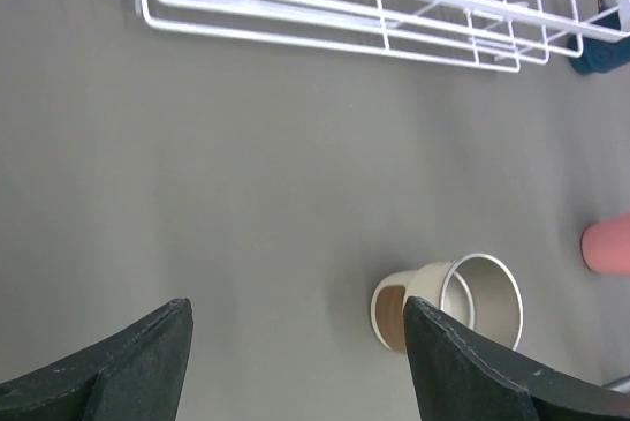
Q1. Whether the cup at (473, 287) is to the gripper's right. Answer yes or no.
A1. Yes

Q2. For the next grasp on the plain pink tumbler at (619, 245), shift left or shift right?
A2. right

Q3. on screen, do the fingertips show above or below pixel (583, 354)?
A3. Above

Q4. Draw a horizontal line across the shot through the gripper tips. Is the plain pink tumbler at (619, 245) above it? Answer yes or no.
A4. Yes

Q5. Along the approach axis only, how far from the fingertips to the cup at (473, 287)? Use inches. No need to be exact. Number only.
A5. 4

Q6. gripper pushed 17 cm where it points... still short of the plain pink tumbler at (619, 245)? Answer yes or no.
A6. Yes

